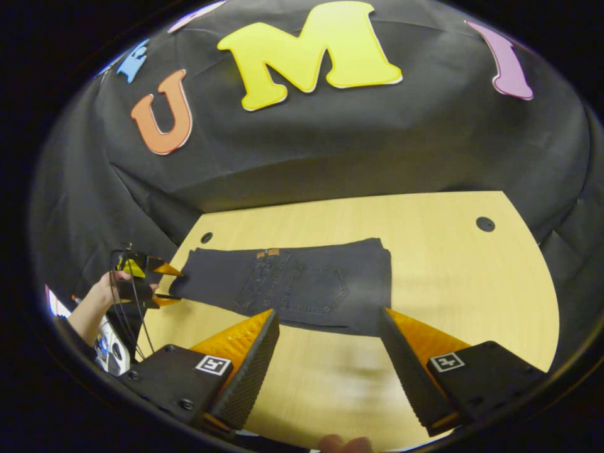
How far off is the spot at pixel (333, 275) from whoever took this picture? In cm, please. around 38.9 centimetres
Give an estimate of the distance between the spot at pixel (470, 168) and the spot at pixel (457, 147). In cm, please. around 9.6 centimetres
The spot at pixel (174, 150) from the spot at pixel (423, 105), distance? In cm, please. around 75.2 centimetres
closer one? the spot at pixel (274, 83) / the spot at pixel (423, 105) the spot at pixel (423, 105)
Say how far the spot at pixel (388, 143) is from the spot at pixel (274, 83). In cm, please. around 32.1 centimetres
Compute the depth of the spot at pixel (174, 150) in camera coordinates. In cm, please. around 55.9 centimetres
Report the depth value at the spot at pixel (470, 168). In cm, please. around 38.7 centimetres
